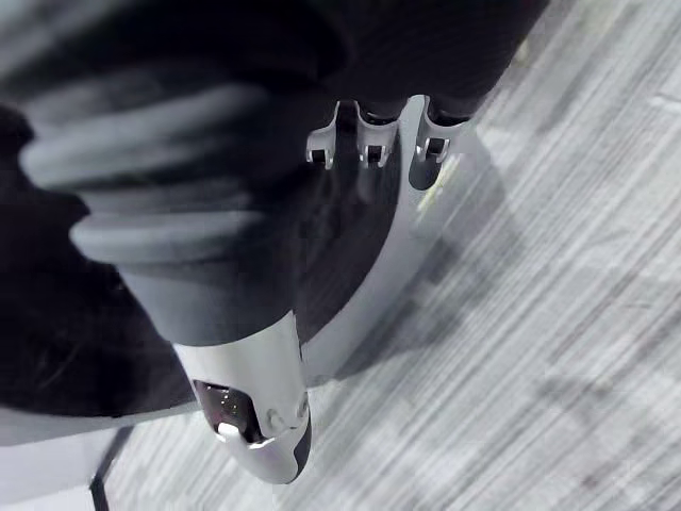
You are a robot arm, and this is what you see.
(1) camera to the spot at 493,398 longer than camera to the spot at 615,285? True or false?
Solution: true
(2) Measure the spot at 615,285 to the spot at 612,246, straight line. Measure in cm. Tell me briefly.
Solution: Straight line: 5.8 centimeters.
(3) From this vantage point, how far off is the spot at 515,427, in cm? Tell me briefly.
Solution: Somewhere near 50.8 centimeters.
